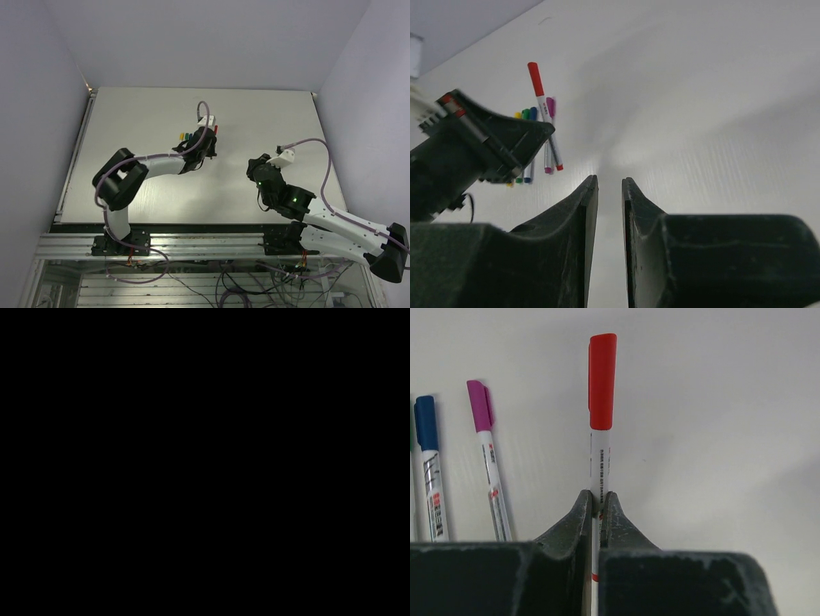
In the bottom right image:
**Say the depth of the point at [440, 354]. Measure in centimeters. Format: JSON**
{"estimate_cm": 21}

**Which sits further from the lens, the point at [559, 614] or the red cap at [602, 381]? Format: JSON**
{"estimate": "red cap at [602, 381]"}

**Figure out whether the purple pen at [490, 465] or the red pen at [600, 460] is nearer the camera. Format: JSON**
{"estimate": "red pen"}

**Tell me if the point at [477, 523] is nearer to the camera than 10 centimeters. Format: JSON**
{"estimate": false}

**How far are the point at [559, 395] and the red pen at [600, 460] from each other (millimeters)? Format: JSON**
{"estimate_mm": 121}

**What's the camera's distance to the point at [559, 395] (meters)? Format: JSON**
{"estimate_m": 0.23}

